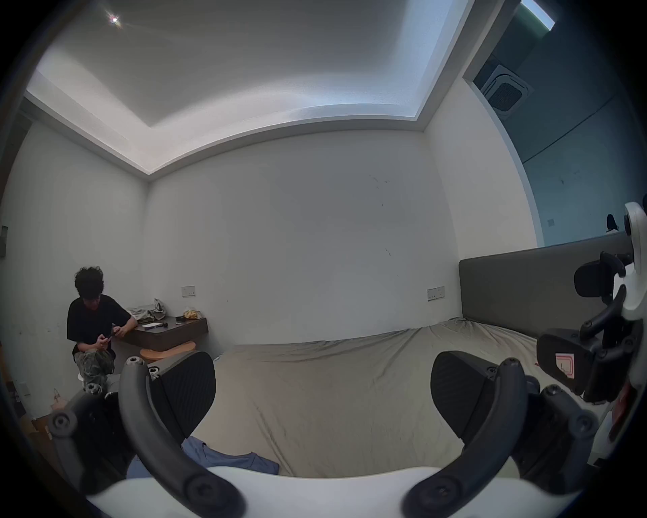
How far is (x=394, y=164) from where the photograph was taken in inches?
59.68

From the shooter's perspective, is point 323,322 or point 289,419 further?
point 323,322

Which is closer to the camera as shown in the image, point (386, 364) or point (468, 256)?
point (386, 364)

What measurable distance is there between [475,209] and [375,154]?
0.983 meters

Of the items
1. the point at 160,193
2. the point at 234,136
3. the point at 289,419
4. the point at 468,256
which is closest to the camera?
the point at 289,419

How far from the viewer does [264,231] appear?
59.24 inches

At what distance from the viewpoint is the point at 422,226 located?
4.785 ft

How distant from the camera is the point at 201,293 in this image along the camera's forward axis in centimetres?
148.4

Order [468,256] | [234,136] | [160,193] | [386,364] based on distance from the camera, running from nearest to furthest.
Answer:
1. [386,364]
2. [468,256]
3. [234,136]
4. [160,193]

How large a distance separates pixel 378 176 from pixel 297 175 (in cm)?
70.1

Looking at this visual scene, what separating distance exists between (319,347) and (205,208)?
1.586 m

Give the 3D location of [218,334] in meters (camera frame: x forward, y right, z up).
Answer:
(1.449, -0.935, -0.663)

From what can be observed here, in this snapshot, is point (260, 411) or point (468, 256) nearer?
point (260, 411)

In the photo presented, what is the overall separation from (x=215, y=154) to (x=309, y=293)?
1.688 meters

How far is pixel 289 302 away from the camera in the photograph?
144.7cm

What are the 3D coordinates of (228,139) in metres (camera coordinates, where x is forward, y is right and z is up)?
(1.450, -0.909, 1.151)

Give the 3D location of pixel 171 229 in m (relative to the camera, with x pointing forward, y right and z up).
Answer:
(1.552, -1.565, 0.309)

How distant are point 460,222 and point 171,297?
277.5cm

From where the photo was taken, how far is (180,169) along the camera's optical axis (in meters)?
1.617

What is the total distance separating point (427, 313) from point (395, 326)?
29.8 cm

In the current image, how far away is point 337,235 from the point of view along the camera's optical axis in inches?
58.21

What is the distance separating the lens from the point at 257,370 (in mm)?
960

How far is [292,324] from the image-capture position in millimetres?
1432
